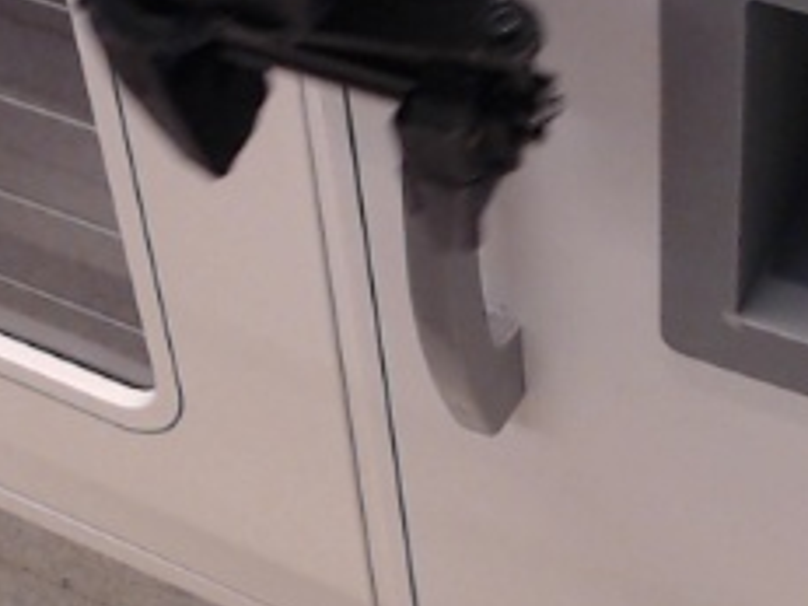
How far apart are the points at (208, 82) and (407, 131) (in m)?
0.06
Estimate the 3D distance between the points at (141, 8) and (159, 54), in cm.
0.9
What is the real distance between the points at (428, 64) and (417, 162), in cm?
2.1
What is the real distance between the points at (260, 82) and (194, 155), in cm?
2.4
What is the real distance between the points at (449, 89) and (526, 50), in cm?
2.1
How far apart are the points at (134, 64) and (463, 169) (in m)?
0.07
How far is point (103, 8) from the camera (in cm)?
40.5
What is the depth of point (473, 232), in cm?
41.9
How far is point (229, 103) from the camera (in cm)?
44.1
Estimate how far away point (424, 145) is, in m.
0.39
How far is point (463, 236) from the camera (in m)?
0.42
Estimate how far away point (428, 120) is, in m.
0.38
